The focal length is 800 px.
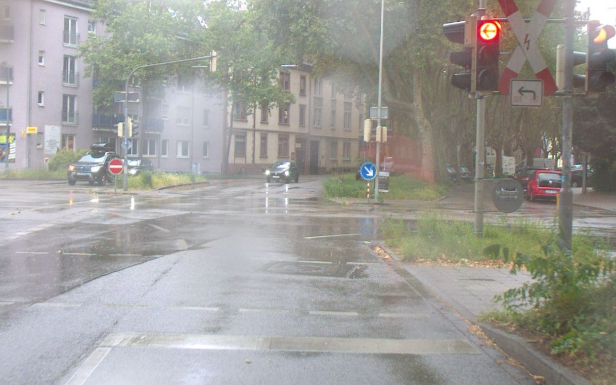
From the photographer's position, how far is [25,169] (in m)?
47.8

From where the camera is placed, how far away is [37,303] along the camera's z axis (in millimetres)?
7990

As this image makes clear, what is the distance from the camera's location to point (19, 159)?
5486 cm

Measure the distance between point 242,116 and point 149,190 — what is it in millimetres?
41370

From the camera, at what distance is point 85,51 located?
5386 cm

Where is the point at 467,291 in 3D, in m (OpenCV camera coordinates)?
(1.87, 1.11, 9.45)

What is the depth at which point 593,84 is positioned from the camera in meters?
9.77

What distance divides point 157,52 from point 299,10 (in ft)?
62.4

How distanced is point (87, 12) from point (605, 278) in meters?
57.9

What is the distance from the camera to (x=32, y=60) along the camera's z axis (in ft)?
180

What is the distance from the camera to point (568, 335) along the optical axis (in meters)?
6.07

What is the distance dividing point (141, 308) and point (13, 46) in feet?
169

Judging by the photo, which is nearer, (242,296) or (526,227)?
(242,296)

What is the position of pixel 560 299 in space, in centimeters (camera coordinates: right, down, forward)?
(206, 83, 663)

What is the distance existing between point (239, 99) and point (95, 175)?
116 ft

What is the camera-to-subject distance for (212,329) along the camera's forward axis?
277 inches

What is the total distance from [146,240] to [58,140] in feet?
91.2

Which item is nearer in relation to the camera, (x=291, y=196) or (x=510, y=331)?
(x=510, y=331)

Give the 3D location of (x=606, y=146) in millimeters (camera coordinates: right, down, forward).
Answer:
(3571, -526, 9670)

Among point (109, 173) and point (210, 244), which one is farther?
point (109, 173)

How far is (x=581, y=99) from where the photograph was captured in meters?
9.78

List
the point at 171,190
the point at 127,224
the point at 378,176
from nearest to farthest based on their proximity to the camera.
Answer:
1. the point at 378,176
2. the point at 127,224
3. the point at 171,190

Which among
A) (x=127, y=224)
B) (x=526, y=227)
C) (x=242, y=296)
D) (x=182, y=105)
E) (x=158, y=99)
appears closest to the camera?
(x=242, y=296)
